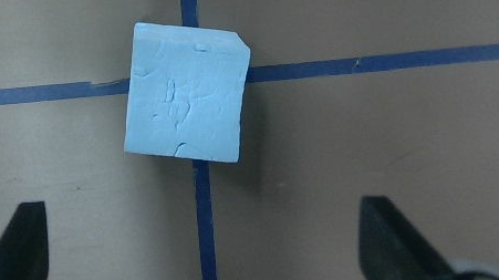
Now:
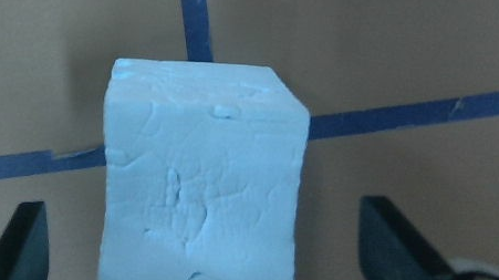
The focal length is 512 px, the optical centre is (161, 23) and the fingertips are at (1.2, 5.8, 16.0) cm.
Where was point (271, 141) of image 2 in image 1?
[228, 65]
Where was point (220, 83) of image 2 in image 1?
[201, 36]
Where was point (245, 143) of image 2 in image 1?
[213, 66]
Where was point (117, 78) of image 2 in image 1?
[138, 30]
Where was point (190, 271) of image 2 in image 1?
[179, 142]
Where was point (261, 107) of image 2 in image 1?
[223, 46]
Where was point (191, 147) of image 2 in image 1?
[182, 67]
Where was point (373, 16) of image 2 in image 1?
[302, 0]
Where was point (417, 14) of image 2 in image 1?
[331, 1]
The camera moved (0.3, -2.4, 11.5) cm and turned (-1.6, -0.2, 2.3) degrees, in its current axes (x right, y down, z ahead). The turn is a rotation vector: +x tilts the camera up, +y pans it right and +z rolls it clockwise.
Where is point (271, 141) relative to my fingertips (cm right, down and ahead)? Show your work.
Same point in image 1: (228, 65)
Lens distortion: small
With the camera's turn undone = (228, 65) rotated by (1.6, 0.2, -2.3) degrees = (231, 48)
Parallax in y = 48 - 141 = -93 px
Pixels from centre = 48 - 23 = 25 px
Depth = (focal length * move down - pixels from centre * move ahead) / parallax = (512 * (-2.4) - 25 * 11.5) / (-93) = (-1228.8 - 287.5) / (-93) = -1516.3 / (-93) = 16.3 cm
Right of the camera = (x - centre x) * depth / focal length = (271 - 161) * 16.3 / 512 = 3.5 cm
Down from the camera = (y - centre y) * depth / focal length = (141 - 23) * 16.3 / 512 = 3.8 cm
Offset = (right, down, depth) - fingertips = (3.5, 3.8, 16.3) - (1.2, 5.8, 16.0) = (2.3, -2.0, 0.3) cm
Would closing now pinch that exact spot? no
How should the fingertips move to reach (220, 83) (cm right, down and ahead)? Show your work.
Same point in image 1: (201, 36)
Lens distortion: small
With the camera's turn undone = (201, 36) rotated by (1.6, 0.2, -2.3) degrees = (203, 20)
Parallax in y = 20 - 83 = -63 px
Pixels from centre = 20 - 23 = -3 px
Depth = (focal length * move down - pixels from centre * move ahead) / parallax = (512 * (-2.4) - (-3) * 11.5) / (-63) = (-1228.8 - (-34.5)) / (-63) = -1194.3 / (-63) = 19.0 cm
Right of the camera = (x - centre x) * depth / focal length = (220 - 161) * 19.0 / 512 = 2.2 cm
Down from the camera = (y - centre y) * depth / focal length = (83 - 23) * 19.0 / 512 = 2.2 cm
Offset = (right, down, depth) - fingertips = (2.2, 2.2, 19.0) - (1.2, 5.8, 16.0) = (1.0, -3.6, 3.0) cm
Would closing now pinch that exact spot? no
